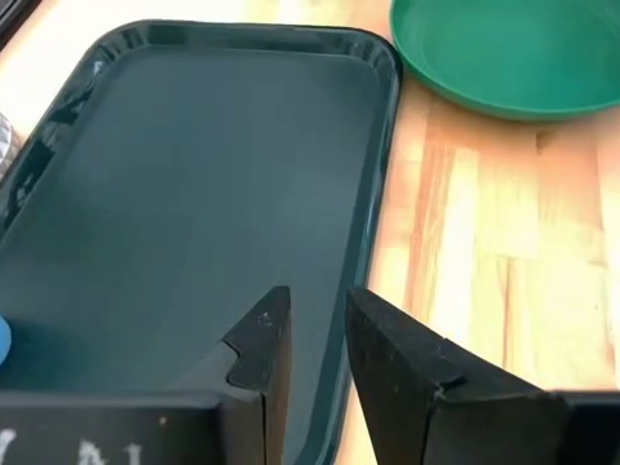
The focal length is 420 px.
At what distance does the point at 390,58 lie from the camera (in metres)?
0.417

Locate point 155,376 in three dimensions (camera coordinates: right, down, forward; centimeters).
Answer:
(-11.6, 10.8, 30.4)

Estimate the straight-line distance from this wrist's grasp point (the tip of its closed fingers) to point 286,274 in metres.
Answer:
0.228

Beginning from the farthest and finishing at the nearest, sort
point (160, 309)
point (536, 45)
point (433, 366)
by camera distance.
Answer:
1. point (536, 45)
2. point (160, 309)
3. point (433, 366)

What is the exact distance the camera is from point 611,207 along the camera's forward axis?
13.71 inches

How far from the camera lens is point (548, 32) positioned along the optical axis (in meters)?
0.445

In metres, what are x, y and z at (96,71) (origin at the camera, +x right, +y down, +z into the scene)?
(-0.248, -0.187, 0.466)

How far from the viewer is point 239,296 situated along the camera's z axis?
0.330 m

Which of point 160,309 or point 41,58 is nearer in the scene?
point 160,309

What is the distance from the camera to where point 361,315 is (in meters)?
0.090

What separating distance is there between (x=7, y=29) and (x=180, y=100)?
0.995 feet

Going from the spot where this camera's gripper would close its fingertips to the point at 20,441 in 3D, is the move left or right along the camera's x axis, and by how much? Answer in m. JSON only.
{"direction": "left", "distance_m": 0.027}

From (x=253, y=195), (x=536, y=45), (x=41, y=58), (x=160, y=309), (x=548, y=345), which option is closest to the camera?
(x=548, y=345)

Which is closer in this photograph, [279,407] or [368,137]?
[279,407]

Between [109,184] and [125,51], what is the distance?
200 mm

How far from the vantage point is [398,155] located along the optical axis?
387 mm

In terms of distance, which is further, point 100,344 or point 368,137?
point 368,137

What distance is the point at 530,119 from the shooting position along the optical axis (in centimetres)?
36.8

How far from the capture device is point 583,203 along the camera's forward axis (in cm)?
35.2

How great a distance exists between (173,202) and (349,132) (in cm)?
17.7

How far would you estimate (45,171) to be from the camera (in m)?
0.407

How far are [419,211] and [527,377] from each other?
14.5cm

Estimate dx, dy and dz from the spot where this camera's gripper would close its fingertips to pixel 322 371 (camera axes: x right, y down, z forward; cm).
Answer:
(0.6, 7.9, 18.8)

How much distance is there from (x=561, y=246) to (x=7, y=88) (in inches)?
23.93

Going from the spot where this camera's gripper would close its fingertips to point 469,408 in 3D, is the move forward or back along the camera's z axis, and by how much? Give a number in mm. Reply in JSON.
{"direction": "back", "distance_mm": 59}

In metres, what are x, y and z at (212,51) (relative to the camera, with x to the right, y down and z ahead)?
(-0.113, -0.210, 0.477)
